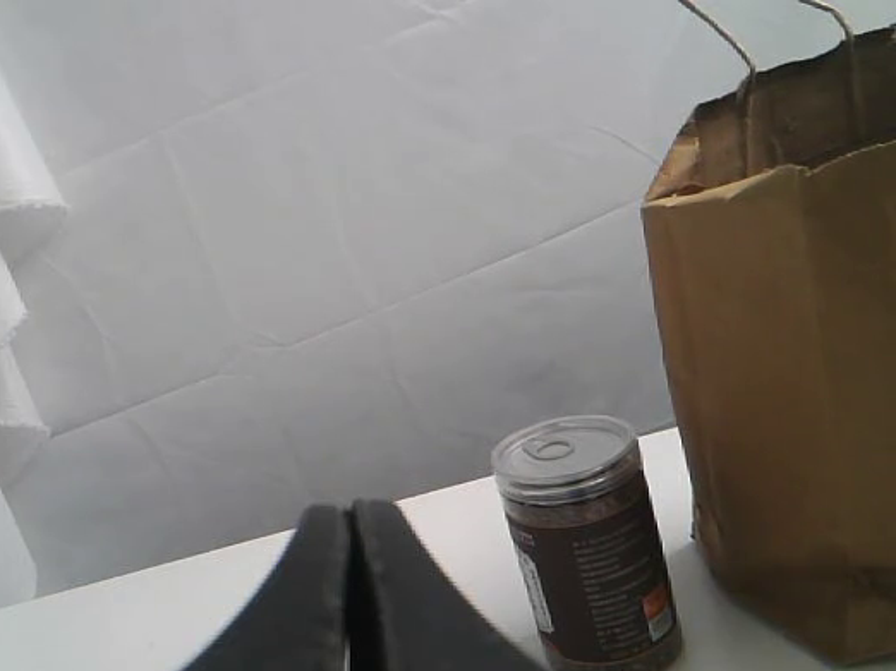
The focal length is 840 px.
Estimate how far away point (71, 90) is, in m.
0.754
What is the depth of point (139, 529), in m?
0.937
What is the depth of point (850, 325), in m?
0.319
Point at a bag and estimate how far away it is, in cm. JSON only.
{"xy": [785, 361], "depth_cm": 34.3}
